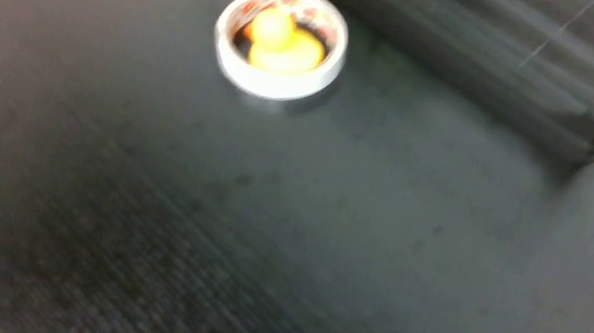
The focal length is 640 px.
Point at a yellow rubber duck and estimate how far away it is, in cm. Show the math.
Pixel: (284, 48)
Endpoints: (285, 72), (288, 14)
Apparent span = √((288 - 285)² + (72 - 14)²) = 58 px
Actual span ≈ 4.2 cm
Distance from the camera = focal length × actual span / apparent span = 640 × 4.2 / 58 = 46.3 cm
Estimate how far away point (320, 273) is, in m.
0.390
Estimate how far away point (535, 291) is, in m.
0.399
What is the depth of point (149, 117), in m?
0.433
